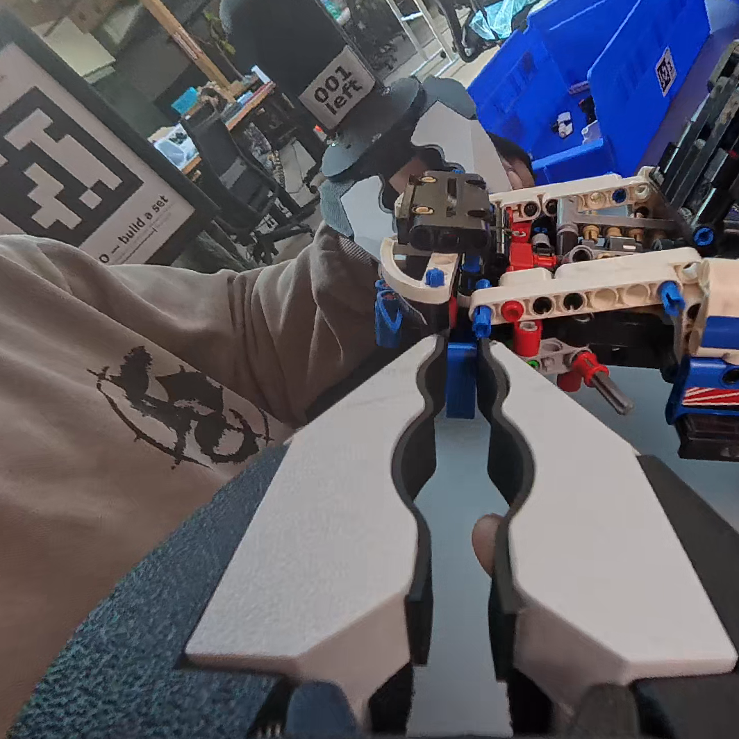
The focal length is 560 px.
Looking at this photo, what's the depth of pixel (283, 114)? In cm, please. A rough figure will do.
Looks like 469 cm.
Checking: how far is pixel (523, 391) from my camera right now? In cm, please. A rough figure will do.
It's 11 cm away.
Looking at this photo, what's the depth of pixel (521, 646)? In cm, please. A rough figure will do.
I'd say 7 cm.
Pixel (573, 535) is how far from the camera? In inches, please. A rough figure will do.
It's roughly 3 in from the lens.
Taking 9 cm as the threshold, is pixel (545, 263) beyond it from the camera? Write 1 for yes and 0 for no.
1
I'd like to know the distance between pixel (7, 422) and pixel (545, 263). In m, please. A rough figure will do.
I get 0.32 m.
